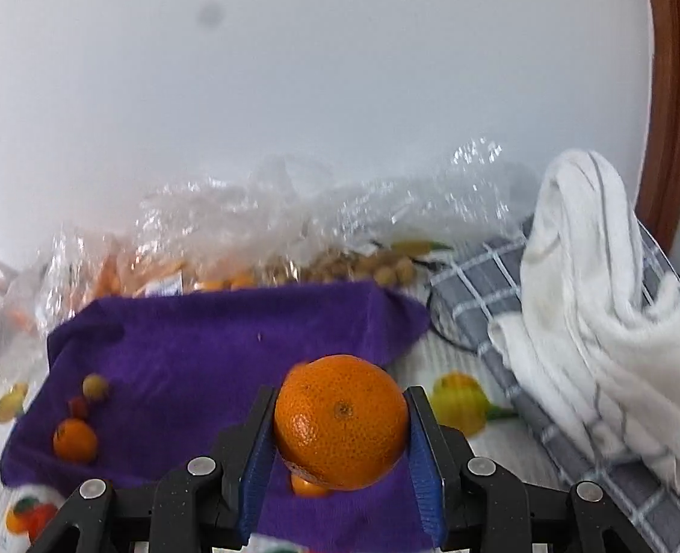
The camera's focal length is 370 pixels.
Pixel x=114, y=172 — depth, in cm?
41.7 cm
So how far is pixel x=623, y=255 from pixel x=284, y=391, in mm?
223 mm
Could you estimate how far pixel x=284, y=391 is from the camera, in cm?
10.2 cm
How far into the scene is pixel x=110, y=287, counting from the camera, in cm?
38.9 cm
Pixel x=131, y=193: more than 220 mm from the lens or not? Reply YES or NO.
YES
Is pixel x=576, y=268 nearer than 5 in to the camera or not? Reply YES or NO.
NO
